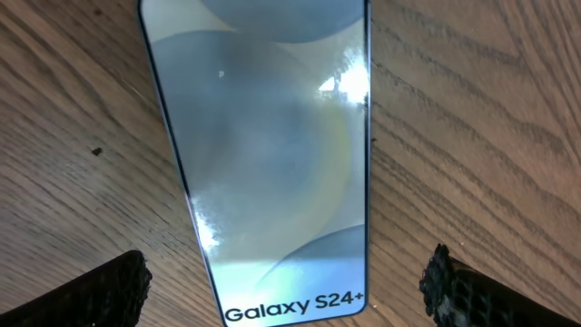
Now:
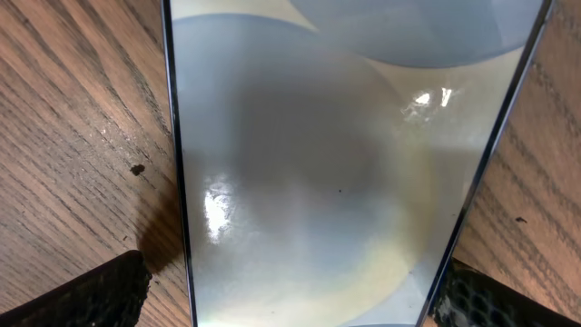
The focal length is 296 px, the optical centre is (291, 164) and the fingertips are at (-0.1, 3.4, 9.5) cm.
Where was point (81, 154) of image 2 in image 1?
[53, 148]
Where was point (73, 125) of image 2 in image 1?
[43, 126]
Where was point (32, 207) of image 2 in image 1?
[20, 198]
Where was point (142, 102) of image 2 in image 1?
[92, 101]
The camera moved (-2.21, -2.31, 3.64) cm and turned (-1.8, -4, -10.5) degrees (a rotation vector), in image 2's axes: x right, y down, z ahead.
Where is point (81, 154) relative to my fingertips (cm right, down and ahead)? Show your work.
Same point in image 1: (53, 148)
Lens distortion: small
Corrected for the turn = (53, 148) rotated by (1.8, 4, 10.5) degrees = (92, 100)
Disparity in y = 100 − 154 = -54 px
Pixels from centre = 100 − 164 = -64 px
Depth = (focal length × move down − pixels from centre × move ahead) ÷ disparity = (296 × (-2.31) − (-64) × 3.64) ÷ (-54) = (-683.76 − (-232.96)) ÷ (-54) = -450.8 ÷ (-54) = 8.3 cm
Right of the camera = (x − centre x) × depth ÷ focal length = (81 − 291) × 8.3 ÷ 296 = -5.9 cm
Down from the camera = (y − centre y) × depth ÷ focal length = (154 − 164) × 8.3 ÷ 296 = -0.3 cm
Offset = (right, down, depth) − fingertips = (-5.9, -0.3, 8.3) − (-0.1, 3.4, 9.5) = (-5.8, -3.7, -1.2) cm
Is that point where the fingertips would close? no
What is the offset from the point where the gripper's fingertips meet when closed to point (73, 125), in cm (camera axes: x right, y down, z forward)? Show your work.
Same point in image 1: (43, 126)
Lens distortion: small
Corrected for the turn = (43, 126) rotated by (1.8, 4, 10.5) degrees = (86, 78)
Disparity in y = 78 − 125 = -47 px
Pixels from centre = 78 − 164 = -86 px
Depth = (focal length × move down − pixels from centre × move ahead) ÷ disparity = (296 × (-2.31) − (-86) × 3.64) ÷ (-47) = (-683.76 − (-313.04)) ÷ (-47) = -370.72 ÷ (-47) = 7.9 cm
Right of the camera = (x − centre x) × depth ÷ focal length = (73 − 291) × 7.9 ÷ 296 = -5.8 cm
Down from the camera = (y − centre y) × depth ÷ focal length = (125 − 164) × 7.9 ÷ 296 = -1.0 cm
Offset = (right, down, depth) − fingertips = (-5.8, -1.0, 7.9) − (-0.1, 3.4, 9.5) = (-5.7, -4.4, -1.6) cm
Is that point where the fingertips would close? no
